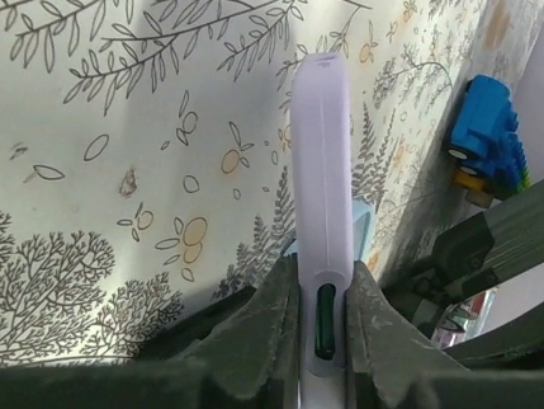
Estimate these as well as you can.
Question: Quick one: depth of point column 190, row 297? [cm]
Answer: 18.4

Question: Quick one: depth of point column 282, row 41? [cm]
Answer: 17.0

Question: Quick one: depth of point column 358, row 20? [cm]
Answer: 20.8

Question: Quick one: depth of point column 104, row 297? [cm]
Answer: 14.8

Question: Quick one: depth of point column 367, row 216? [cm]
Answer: 29.0

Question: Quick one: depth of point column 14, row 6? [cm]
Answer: 9.9

